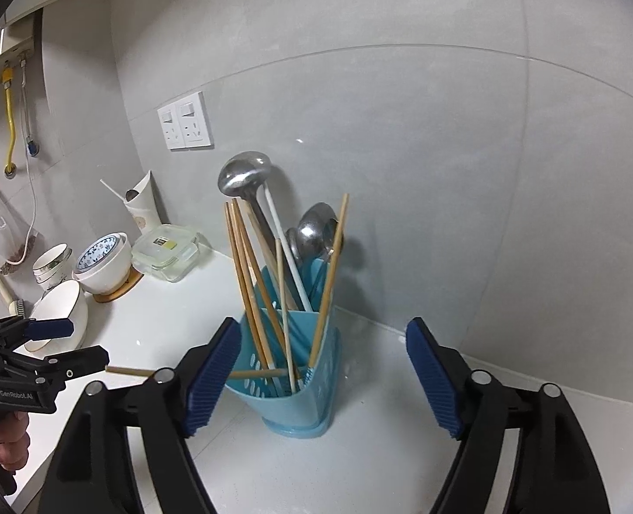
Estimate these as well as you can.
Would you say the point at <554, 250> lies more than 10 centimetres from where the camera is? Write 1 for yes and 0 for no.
1
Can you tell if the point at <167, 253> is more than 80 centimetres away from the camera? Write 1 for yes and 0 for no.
0
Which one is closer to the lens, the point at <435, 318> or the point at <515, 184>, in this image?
The point at <515, 184>
